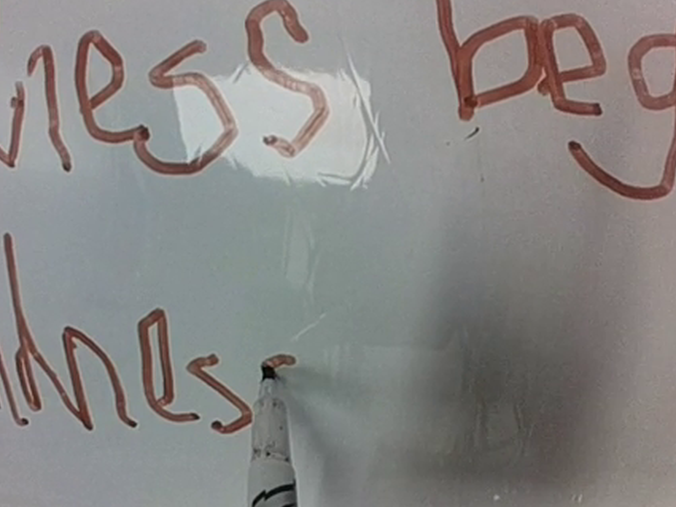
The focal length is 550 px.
**Compute the depth of point [124, 183] in camera coordinates. Roughly is fine.**
approximately 0.13m

**Point [272, 261] is less than 0.2m from camera, true?**
yep

**Now find how far point [530, 325] is from point [182, 40]. Roughly is fine.**
approximately 0.10m

**Tell me how far it is between point [657, 212] and point [272, 261]. Roughly is fine.**
approximately 0.09m

**Guess how far point [417, 501] is from the lens. Roughly is fine.**
approximately 0.14m

